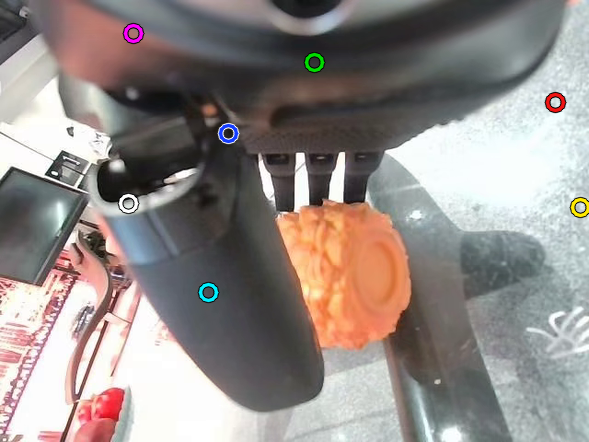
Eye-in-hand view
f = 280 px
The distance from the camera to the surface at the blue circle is 6 centimeters.
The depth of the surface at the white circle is 5 centimeters.
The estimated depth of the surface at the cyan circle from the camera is 6 centimeters.
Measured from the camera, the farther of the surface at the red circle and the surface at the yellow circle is the surface at the red circle.
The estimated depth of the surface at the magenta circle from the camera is 4 centimeters.
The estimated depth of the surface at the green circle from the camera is 4 centimeters.
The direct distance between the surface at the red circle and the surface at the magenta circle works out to 19 centimeters.
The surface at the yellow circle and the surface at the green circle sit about 14 centimeters from each other.
